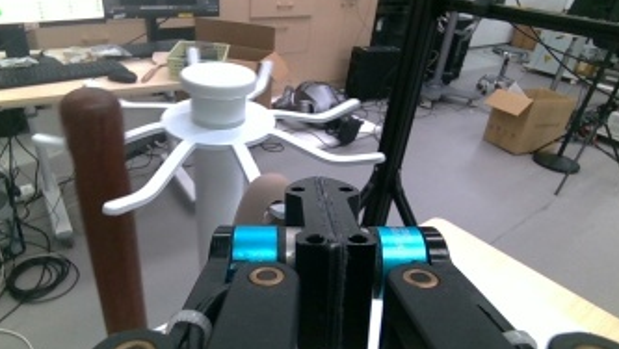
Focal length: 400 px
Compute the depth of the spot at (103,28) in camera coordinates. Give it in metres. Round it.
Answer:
1.98m
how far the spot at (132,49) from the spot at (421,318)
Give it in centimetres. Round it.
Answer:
193cm
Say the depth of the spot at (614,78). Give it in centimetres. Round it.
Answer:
337cm
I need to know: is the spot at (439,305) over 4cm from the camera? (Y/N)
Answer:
Y
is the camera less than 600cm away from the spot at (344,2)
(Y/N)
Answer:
Y
